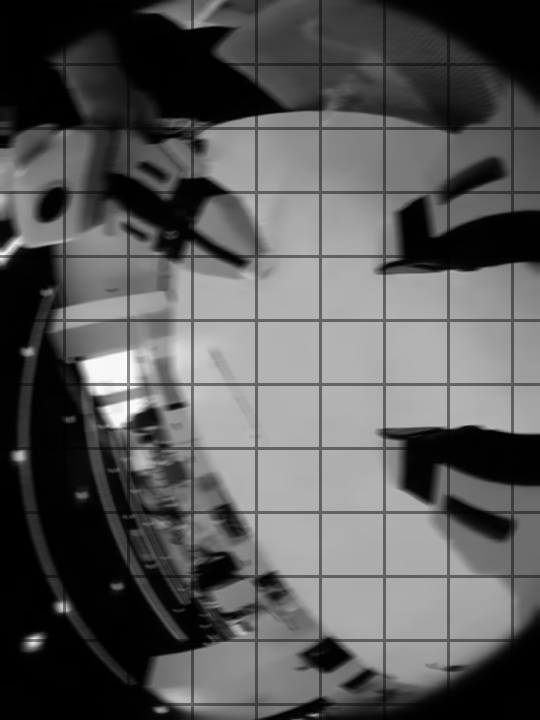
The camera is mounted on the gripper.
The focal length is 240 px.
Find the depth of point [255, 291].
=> 16.0 inches
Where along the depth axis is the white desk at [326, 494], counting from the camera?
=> 13.5 inches
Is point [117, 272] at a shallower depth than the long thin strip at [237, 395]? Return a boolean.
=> false
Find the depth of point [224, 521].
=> 135.2 inches
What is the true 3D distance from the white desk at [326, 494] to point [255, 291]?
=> 14.6 inches
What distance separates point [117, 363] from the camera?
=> 195.8 inches
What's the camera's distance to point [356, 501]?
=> 11.3 inches
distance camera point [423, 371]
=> 7.6 inches
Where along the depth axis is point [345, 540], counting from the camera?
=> 12.5 inches
